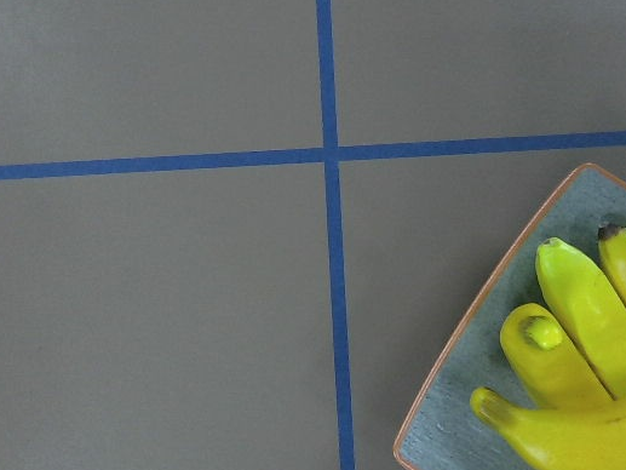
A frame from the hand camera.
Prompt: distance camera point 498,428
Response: 30.4cm.

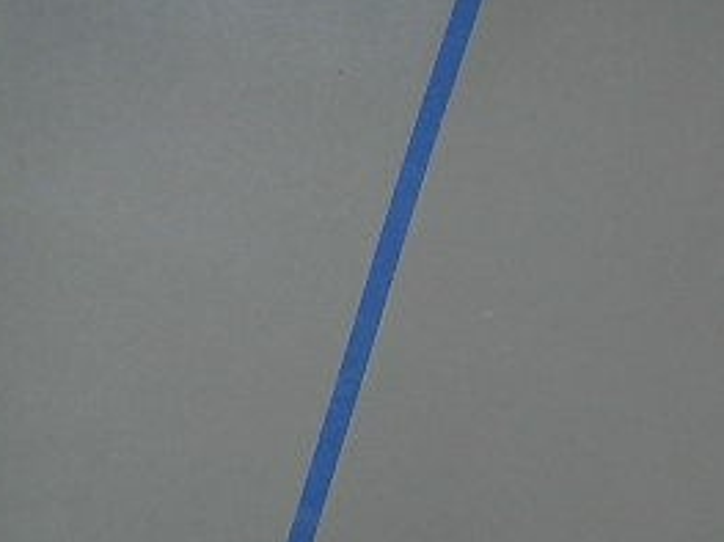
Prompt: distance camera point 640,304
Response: 53.2cm.

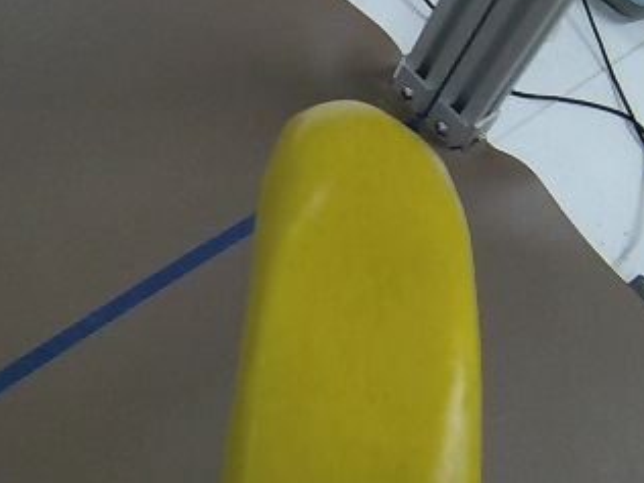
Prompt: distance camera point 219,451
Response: 47.6cm.

